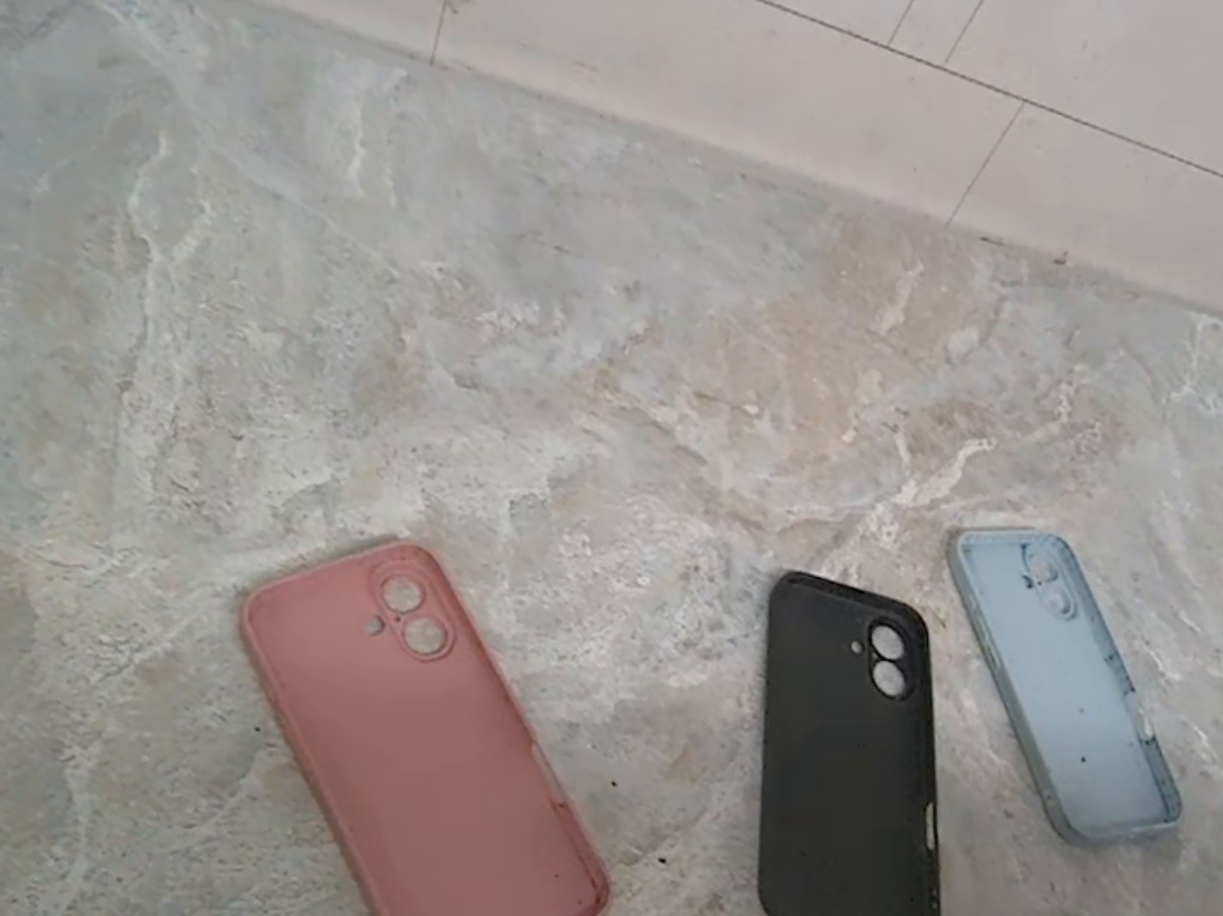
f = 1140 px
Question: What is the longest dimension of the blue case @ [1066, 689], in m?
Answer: About 0.152 metres.

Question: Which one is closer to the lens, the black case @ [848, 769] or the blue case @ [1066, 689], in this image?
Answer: The black case.

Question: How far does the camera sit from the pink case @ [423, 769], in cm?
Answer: About 39.2 centimetres.

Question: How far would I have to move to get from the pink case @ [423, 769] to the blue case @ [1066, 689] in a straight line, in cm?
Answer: About 30.3 centimetres.

